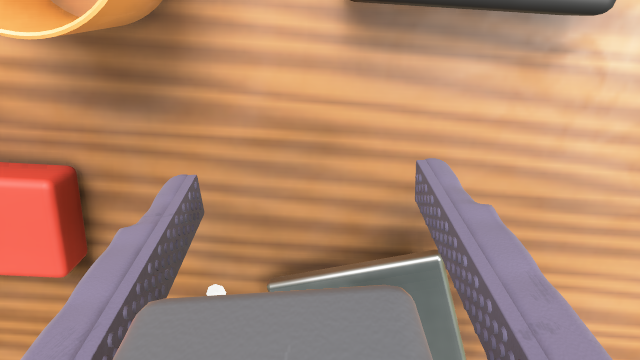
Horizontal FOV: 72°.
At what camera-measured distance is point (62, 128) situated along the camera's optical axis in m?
0.208

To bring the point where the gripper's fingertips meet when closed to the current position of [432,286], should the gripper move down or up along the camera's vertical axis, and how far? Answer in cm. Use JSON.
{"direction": "down", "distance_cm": 4.9}

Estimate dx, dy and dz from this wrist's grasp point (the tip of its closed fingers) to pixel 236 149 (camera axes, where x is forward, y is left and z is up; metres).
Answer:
(0.044, 0.035, 0.017)

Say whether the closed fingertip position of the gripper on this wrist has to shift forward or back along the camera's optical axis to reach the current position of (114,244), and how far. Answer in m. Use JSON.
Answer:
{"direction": "back", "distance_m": 0.046}

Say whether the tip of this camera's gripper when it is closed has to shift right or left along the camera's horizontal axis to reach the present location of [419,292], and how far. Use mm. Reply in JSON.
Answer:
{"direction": "right", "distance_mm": 53}

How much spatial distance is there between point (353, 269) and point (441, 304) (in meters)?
0.047

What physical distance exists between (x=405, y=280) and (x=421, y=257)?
1.4 cm

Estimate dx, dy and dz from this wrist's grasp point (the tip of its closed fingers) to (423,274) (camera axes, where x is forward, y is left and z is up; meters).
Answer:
(0.042, -0.054, -0.042)

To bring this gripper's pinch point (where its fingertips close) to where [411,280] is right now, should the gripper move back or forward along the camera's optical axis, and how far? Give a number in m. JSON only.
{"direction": "forward", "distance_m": 0.045}

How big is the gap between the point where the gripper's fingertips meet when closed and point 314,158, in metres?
0.047

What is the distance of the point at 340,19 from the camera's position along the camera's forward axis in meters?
0.192

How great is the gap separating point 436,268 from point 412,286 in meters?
0.015

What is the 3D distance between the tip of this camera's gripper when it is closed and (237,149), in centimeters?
5.8

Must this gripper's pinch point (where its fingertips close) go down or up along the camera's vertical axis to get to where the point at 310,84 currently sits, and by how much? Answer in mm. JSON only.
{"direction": "up", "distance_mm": 46}

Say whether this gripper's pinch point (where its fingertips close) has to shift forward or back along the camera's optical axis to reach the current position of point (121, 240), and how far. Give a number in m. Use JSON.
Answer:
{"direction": "back", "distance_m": 0.044}

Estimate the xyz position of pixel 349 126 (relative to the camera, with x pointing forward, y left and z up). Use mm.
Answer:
(209, -14, 25)

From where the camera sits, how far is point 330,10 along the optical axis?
19.1cm

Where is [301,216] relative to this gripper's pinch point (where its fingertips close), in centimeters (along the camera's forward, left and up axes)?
(5.7, 0.5, -1.6)

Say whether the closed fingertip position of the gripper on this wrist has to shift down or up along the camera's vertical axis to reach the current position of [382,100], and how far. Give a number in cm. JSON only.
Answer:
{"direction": "up", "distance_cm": 3.9}

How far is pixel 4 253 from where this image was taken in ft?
0.665
